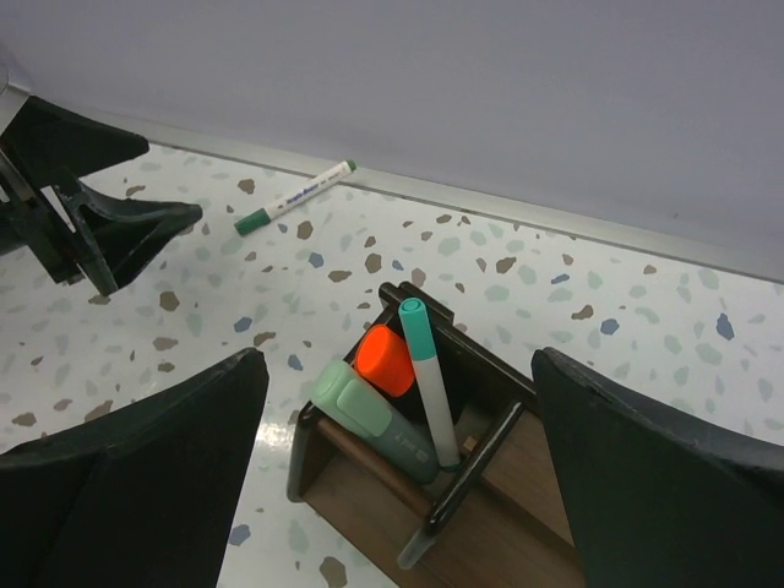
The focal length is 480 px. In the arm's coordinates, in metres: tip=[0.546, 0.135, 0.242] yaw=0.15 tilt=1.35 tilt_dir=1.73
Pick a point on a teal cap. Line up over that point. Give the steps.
Teal cap: pixel (412, 311)
Where the gripper would land: (412, 439)
Offset right in the picture ≈ 0.003 m
Offset up in the picture ≈ 0.043 m
Picture right, in the arm's axes = (cos(yaw), sin(yaw)) = (cos(0.15), sin(0.15)) = (0.989, 0.149)
Picture up, in the arm's axes = (-sin(yaw), cos(yaw)) = (-0.149, 0.989)
Move = offset right * picture right + offset up * picture up = 0.003 * (0.989, 0.149) + 0.043 * (-0.149, 0.989) = (-0.003, 0.043) m
Target = tip + move = (0.546, 0.135) + (-0.003, 0.043) = (0.543, 0.178) m
Distance to move = sqrt((-0.003)^2 + 0.043^2) = 0.043 m
Lined up before the move (within 0.02 m)? 0.043 >= 0.02, so no
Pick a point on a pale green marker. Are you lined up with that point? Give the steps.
Pale green marker: pixel (347, 398)
Where the gripper would land: (412, 439)
Offset right in the picture ≈ -0.026 m
Offset up in the picture ≈ 0.007 m
Picture right, in the arm's axes = (cos(yaw), sin(yaw)) = (cos(0.15), sin(0.15)) = (0.989, 0.149)
Picture up, in the arm's axes = (-sin(yaw), cos(yaw)) = (-0.149, 0.989)
Move = offset right * picture right + offset up * picture up = -0.026 * (0.989, 0.149) + 0.007 * (-0.149, 0.989) = (-0.027, 0.003) m
Target = tip + move = (0.546, 0.135) + (-0.027, 0.003) = (0.519, 0.138) m
Distance to move = sqrt((-0.027)^2 + 0.003^2) = 0.027 m
Lined up (within 0.02 m)? 0.027 >= 0.02, so no
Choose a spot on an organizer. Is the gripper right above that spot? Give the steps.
Organizer: pixel (488, 526)
Where the gripper would land: (412, 439)
Offset right in the picture ≈ 0.038 m
Offset up in the picture ≈ -0.043 m
Picture right, in the arm's axes = (cos(yaw), sin(yaw)) = (cos(0.15), sin(0.15)) = (0.989, 0.149)
Picture up, in the arm's axes = (-sin(yaw), cos(yaw)) = (-0.149, 0.989)
Move = offset right * picture right + offset up * picture up = 0.038 * (0.989, 0.149) + (-0.043) * (-0.149, 0.989) = (0.044, -0.037) m
Target = tip + move = (0.546, 0.135) + (0.044, -0.037) = (0.590, 0.098) m
Distance to move = sqrt(0.044^2 + (-0.037)^2) = 0.057 m
Lined up (within 0.02 m)? 0.057 >= 0.02, so no
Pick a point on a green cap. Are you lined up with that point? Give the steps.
Green cap: pixel (257, 219)
Where the gripper would land: (412, 439)
Offset right in the picture ≈ -0.138 m
Offset up in the picture ≈ 0.207 m
Picture right, in the arm's axes = (cos(yaw), sin(yaw)) = (cos(0.15), sin(0.15)) = (0.989, 0.149)
Picture up, in the arm's axes = (-sin(yaw), cos(yaw)) = (-0.149, 0.989)
Move = offset right * picture right + offset up * picture up = -0.138 * (0.989, 0.149) + 0.207 * (-0.149, 0.989) = (-0.167, 0.184) m
Target = tip + move = (0.546, 0.135) + (-0.167, 0.184) = (0.379, 0.319) m
Distance to move = sqrt((-0.167)^2 + 0.184^2) = 0.248 m
Lined up (within 0.02 m)? 0.248 >= 0.02, so no
